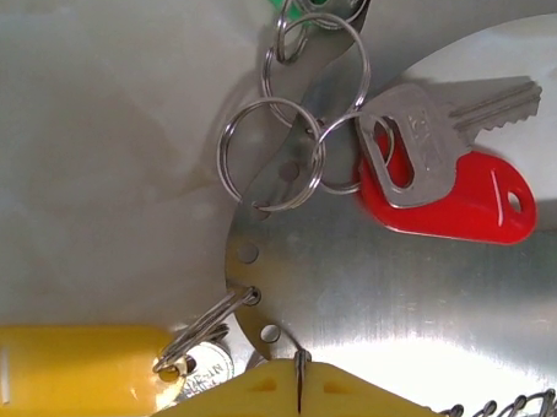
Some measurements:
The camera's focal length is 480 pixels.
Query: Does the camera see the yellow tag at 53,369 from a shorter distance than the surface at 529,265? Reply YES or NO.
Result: YES
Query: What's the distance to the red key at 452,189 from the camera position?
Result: about 10.8 centimeters
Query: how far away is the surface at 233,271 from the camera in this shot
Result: about 10.8 centimeters
